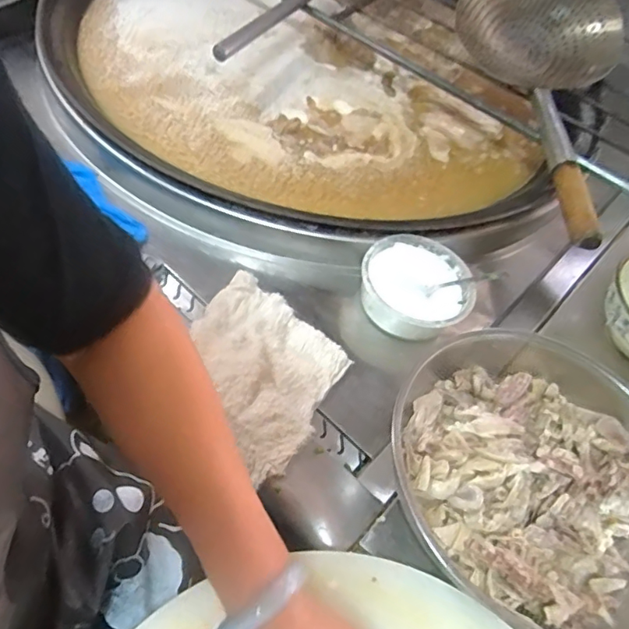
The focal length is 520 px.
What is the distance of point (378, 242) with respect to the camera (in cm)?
66.9

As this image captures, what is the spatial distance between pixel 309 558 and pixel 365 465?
15.7cm

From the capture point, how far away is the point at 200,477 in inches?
12.36

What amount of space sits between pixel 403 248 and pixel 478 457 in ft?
0.95

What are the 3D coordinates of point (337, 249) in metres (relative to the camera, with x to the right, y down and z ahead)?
(0.027, -0.086, 0.709)

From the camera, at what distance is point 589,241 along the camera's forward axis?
1.974ft

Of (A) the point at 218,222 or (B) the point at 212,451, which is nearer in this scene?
(B) the point at 212,451

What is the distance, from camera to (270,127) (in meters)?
0.80

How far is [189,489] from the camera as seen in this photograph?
0.32 metres

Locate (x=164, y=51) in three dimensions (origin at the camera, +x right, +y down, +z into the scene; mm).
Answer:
(-241, -418, 822)

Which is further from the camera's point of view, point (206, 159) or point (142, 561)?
point (206, 159)

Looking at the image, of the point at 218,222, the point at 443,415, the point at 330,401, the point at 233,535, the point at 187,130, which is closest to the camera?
the point at 233,535

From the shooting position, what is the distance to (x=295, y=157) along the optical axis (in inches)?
30.77

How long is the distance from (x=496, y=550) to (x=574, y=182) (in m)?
0.43

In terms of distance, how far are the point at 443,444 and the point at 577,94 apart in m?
0.51

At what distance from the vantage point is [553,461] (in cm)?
47.8

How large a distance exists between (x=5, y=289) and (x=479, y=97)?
2.456ft

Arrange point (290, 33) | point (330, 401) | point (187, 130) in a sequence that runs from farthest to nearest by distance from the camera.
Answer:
1. point (290, 33)
2. point (187, 130)
3. point (330, 401)

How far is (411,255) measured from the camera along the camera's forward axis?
2.190 feet

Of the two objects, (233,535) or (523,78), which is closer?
(233,535)

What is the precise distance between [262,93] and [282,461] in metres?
0.59

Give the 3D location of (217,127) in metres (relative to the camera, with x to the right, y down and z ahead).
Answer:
(-0.150, -0.281, 0.782)

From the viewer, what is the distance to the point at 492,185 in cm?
75.6
